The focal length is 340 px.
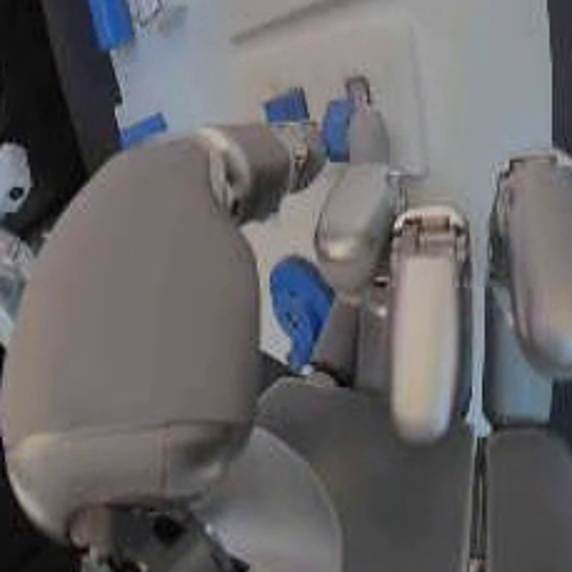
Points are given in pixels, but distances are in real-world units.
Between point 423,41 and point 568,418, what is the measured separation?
18.8 cm

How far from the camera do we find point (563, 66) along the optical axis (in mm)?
84

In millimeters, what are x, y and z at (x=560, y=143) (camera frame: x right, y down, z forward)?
(106, -38, 99)

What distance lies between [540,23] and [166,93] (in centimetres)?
26.2

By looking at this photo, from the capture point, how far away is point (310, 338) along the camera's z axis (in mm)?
224

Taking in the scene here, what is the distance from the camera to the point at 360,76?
13.0cm

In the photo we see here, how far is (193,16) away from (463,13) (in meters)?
0.170

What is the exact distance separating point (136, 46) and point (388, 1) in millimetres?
244

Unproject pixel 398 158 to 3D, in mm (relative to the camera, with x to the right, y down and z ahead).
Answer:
(49, -43, 137)

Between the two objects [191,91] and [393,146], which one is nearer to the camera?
[393,146]

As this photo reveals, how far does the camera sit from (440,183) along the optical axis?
0.456 feet

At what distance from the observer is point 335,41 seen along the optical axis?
0.434 ft

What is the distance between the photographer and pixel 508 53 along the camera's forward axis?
95mm

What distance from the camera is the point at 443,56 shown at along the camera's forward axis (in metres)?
0.111

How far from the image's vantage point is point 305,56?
146 mm

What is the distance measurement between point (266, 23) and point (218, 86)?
0.063 m

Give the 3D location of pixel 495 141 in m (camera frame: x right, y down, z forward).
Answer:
(0.085, -0.043, 0.114)

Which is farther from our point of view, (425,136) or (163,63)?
(163,63)

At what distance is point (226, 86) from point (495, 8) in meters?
0.160

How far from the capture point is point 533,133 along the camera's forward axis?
4.05 inches
